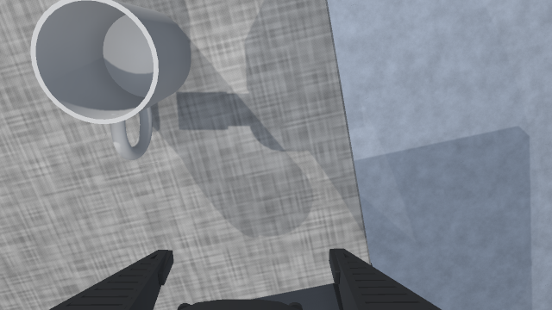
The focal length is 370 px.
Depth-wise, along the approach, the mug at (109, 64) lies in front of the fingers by 17 cm.
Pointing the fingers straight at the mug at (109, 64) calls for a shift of 13 cm to the left and 8 cm up.
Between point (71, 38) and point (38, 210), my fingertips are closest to point (71, 38).
